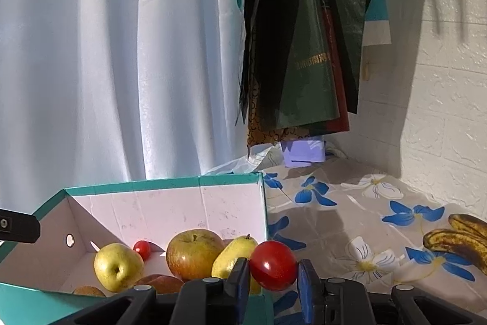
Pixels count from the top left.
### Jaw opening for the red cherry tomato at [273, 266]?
about 21 millimeters

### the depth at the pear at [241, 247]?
about 303 millimeters

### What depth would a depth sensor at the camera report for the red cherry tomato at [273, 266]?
about 135 millimeters

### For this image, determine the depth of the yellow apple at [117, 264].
about 317 millimeters

